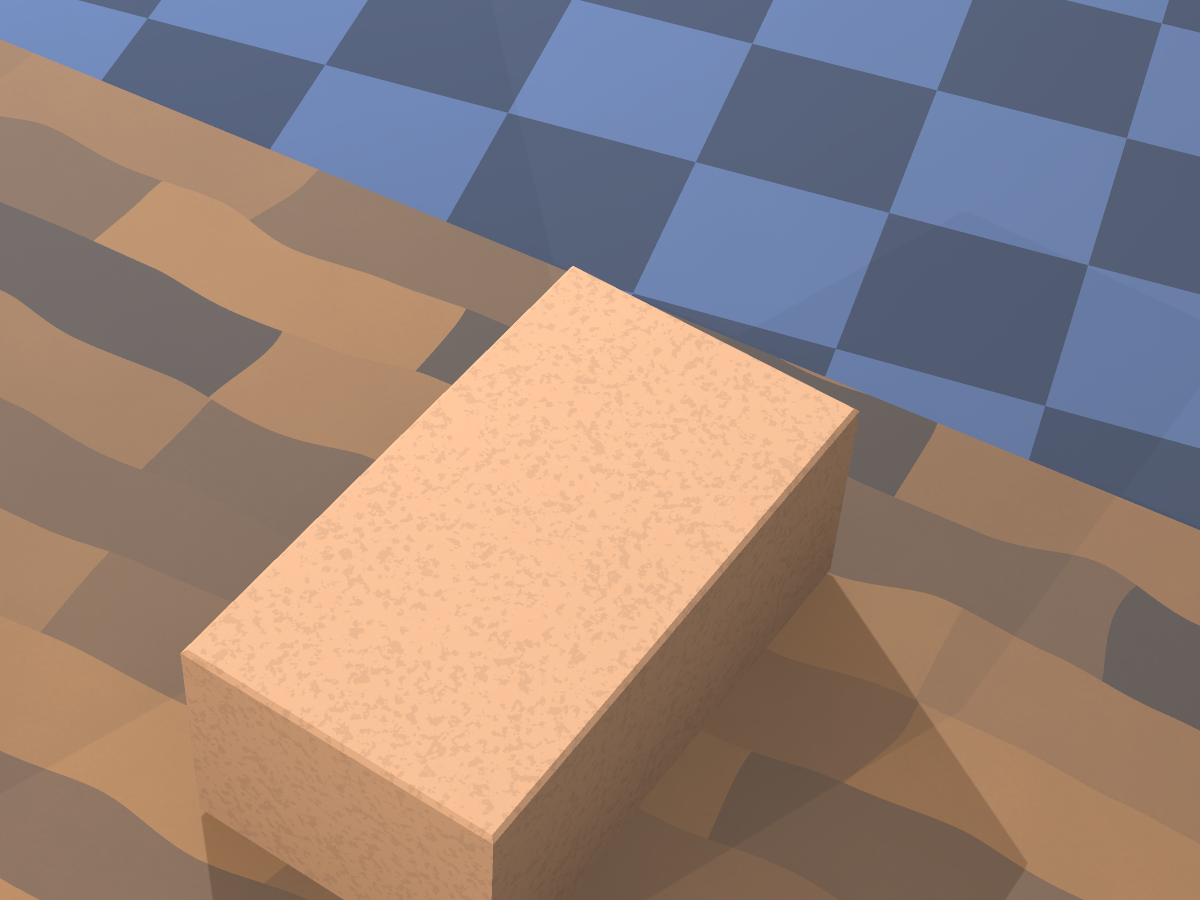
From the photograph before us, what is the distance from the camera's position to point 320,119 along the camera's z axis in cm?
53.6

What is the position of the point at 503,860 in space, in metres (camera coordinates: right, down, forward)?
(-0.014, 0.061, 0.373)

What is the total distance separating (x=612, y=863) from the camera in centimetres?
41.5

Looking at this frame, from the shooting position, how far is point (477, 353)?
491 millimetres

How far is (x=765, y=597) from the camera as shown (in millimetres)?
429

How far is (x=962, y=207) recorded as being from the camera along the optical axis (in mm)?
527

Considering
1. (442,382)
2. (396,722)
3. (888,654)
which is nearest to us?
(396,722)

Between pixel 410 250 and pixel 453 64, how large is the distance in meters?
0.060

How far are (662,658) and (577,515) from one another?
0.029 meters

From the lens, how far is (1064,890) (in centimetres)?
41.6

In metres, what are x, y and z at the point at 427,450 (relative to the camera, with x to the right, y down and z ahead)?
(-0.028, 0.000, 0.415)

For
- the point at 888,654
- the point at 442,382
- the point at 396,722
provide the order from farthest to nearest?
the point at 442,382, the point at 888,654, the point at 396,722

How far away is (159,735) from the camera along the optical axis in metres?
0.428

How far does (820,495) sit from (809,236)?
0.103 meters

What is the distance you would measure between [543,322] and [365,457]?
0.055 metres

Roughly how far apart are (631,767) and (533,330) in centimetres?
7.9

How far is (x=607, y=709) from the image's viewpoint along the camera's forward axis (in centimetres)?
38.3

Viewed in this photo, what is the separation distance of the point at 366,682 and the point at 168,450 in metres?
0.105

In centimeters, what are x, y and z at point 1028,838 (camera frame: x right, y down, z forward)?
(7.2, 6.5, 42.2)

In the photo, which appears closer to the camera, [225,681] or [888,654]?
[225,681]

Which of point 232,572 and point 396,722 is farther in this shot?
point 232,572

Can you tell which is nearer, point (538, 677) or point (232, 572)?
point (538, 677)

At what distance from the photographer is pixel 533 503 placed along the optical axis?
0.408 metres
